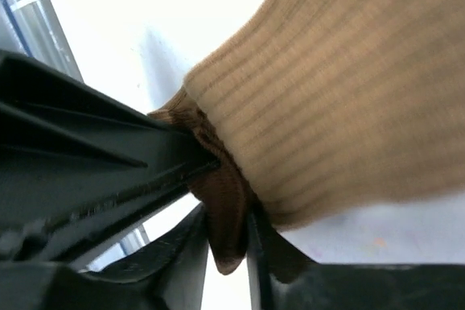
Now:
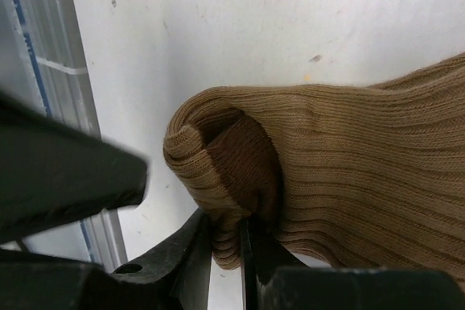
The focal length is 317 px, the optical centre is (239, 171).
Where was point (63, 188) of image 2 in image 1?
moved
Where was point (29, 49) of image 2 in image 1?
out of view
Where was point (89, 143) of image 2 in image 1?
moved
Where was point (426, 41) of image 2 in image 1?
out of view
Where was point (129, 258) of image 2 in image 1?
hidden
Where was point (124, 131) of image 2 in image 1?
[88, 40]
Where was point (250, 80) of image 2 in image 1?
out of view
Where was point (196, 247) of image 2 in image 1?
on the gripper
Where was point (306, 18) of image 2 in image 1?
out of view
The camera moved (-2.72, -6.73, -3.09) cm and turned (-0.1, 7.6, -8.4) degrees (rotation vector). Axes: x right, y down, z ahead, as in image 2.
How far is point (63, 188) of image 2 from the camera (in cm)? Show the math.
In image 1: it moved, so can't triangulate
Depth ≈ 6.4 cm
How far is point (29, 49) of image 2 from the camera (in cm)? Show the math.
In image 1: out of view, so can't triangulate
Depth ≈ 25.0 cm
